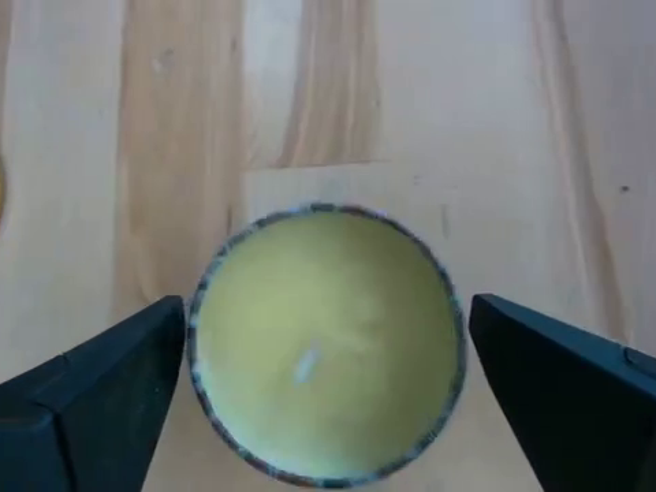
Operator: Pixel (x=32, y=220) is how far from the camera? Roughly is fine.
Robot: 14 cm
Operator: Which has the larger depth value, pixel (x=573, y=103) or pixel (x=89, y=457)?
Robot: Pixel (x=573, y=103)
Operator: Give me the depth of pixel (x=245, y=142). Roughly is fine.
Robot: 14 cm
Operator: Guess how far pixel (x=36, y=349) is from the lens. Roughly is fine.
Robot: 13 cm
